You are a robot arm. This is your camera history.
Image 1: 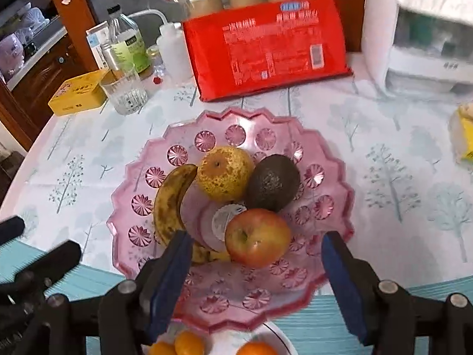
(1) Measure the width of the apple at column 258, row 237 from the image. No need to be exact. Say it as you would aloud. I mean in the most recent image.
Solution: Seven centimetres.
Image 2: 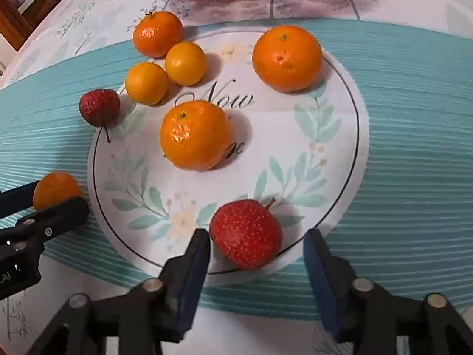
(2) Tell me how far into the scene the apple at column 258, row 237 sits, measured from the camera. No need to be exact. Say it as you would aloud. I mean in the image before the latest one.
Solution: Twenty-four centimetres.
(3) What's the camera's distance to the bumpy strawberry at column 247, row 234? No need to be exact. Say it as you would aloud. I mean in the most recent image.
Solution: Eleven centimetres.
